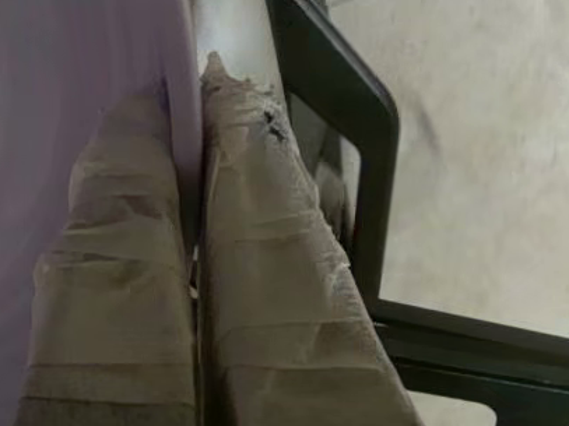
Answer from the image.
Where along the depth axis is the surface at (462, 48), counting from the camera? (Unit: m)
~0.642 metres.
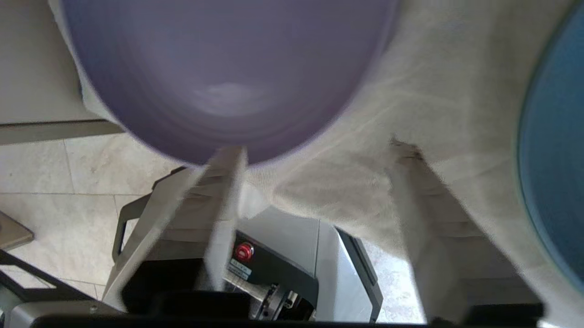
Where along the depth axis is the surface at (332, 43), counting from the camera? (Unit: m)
~0.150 metres.
